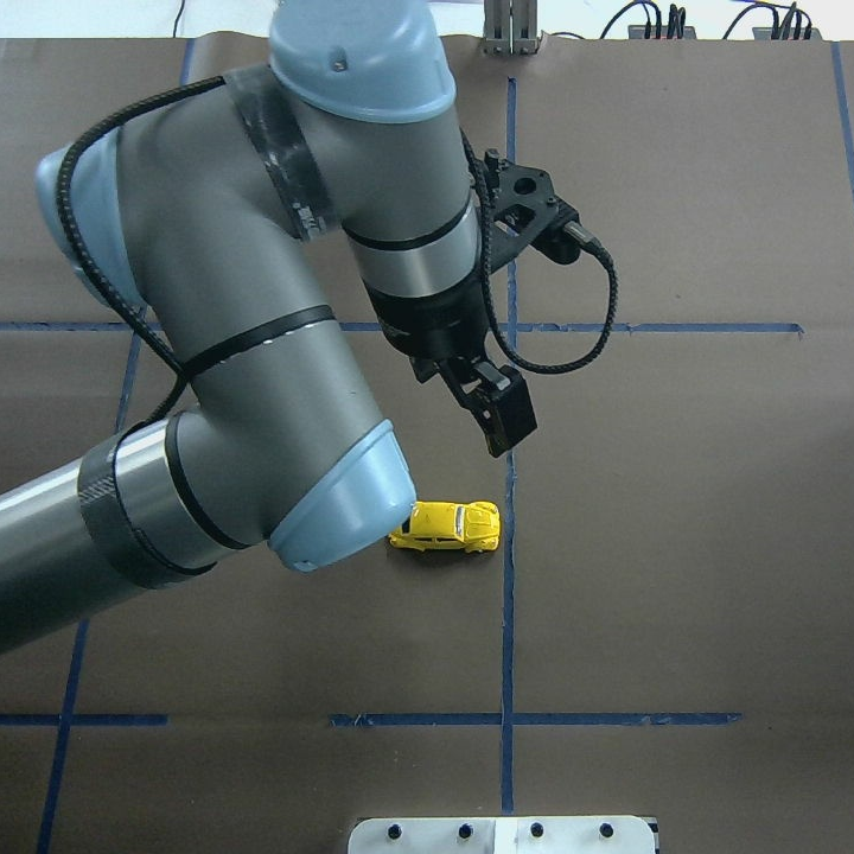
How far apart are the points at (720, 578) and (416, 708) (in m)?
0.312
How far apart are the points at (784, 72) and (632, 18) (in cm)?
26.4
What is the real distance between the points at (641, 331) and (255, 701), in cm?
53.2
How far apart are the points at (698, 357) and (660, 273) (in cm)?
10.9
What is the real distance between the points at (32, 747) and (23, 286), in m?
0.485
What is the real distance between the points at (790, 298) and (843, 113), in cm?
27.4
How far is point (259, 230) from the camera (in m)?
0.371
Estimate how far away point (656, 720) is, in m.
0.757
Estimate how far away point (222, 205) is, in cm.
36.2
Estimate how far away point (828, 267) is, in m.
0.930
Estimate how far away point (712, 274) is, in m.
0.926
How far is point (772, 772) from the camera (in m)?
0.741
